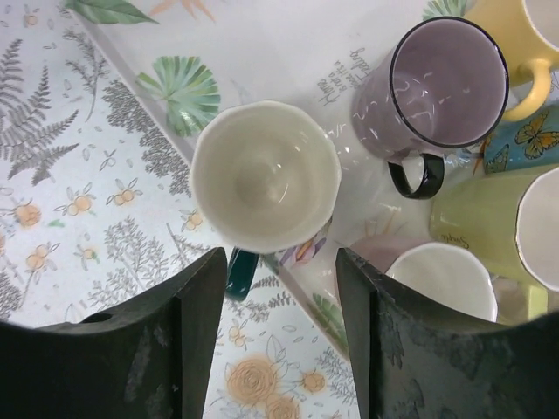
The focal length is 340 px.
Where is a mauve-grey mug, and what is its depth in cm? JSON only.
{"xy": [435, 96], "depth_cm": 29.5}
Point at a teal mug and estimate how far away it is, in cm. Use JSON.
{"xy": [527, 143], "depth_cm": 27.7}
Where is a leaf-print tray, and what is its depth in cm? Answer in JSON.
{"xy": [195, 58], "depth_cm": 29.3}
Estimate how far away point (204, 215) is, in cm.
18.4
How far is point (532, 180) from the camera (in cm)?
21.4
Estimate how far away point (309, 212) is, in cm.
20.1
